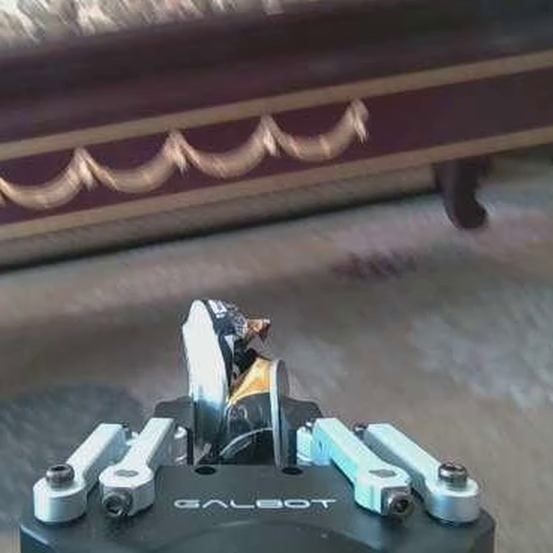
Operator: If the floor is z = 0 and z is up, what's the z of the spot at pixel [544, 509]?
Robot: roughly 0 centimeters
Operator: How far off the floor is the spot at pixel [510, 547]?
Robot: roughly 0 centimeters
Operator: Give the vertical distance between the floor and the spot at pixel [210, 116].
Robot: roughly 40 centimeters
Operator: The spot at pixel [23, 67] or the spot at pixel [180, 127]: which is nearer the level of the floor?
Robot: the spot at pixel [180, 127]
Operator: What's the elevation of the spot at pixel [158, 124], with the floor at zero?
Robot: roughly 40 centimeters
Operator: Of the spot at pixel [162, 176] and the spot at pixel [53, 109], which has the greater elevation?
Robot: the spot at pixel [53, 109]
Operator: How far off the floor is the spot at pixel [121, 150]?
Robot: roughly 38 centimeters
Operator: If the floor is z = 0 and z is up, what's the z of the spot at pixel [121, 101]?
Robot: roughly 43 centimeters
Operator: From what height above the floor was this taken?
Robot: roughly 41 centimeters
